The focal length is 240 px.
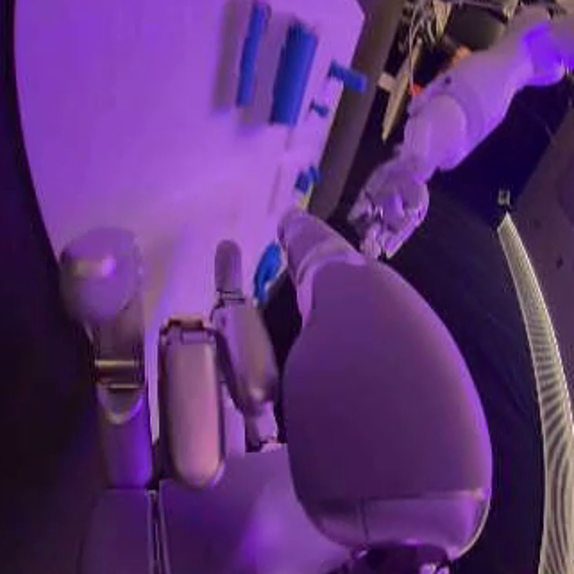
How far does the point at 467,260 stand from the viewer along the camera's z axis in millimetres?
1615

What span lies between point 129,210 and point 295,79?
12.9cm

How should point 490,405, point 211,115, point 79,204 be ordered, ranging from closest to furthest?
point 79,204 → point 211,115 → point 490,405

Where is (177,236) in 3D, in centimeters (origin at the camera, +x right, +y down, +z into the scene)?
(-7.5, -2.8, 15.6)

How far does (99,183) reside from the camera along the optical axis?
0.09 m

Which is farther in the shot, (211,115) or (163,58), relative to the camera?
(211,115)

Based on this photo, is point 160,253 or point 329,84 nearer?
point 160,253

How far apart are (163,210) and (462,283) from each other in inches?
72.15

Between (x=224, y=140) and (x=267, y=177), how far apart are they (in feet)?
0.29

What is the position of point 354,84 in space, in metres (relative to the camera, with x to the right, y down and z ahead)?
(0.076, -0.181, 0.230)

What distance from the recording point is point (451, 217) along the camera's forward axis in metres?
1.91

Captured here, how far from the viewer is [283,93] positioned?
15.3 cm

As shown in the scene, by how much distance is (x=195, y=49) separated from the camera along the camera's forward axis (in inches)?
3.86

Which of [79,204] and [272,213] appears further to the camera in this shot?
[272,213]

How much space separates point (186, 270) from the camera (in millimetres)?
183

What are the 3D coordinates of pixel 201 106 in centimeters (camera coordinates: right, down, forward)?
(-4.9, -8.5, 12.2)

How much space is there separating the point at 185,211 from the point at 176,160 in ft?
0.11

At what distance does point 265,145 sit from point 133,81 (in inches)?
5.58

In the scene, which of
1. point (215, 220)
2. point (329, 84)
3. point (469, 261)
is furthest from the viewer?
point (469, 261)

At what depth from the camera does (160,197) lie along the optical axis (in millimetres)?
126

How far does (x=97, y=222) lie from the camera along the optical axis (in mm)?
94

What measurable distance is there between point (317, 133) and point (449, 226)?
2.05 metres

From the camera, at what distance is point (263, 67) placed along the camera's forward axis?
5.23 inches
